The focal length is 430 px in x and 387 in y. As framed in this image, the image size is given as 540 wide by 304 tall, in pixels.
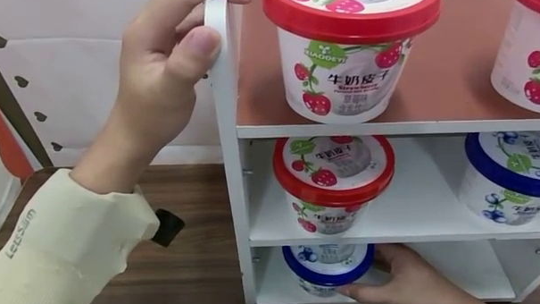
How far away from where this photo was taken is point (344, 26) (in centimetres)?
21.7

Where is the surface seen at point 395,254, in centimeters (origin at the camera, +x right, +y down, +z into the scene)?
(13.1, 12.0, 45.4)

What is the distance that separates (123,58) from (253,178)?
0.198m

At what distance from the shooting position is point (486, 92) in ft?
0.973

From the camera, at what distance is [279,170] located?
1.140ft

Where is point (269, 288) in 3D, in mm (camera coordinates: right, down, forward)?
(0, 174, 500)

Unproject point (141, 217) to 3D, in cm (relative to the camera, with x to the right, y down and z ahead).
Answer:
(-9.0, 5.0, 30.4)

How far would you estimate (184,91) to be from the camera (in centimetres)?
24.4

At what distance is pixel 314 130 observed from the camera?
0.917ft

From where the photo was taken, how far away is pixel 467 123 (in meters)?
0.278

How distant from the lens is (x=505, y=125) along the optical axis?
281 millimetres

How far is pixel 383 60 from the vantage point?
233 mm

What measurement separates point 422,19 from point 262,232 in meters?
0.241

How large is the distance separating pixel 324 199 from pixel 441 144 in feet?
0.630

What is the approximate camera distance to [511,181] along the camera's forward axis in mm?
341
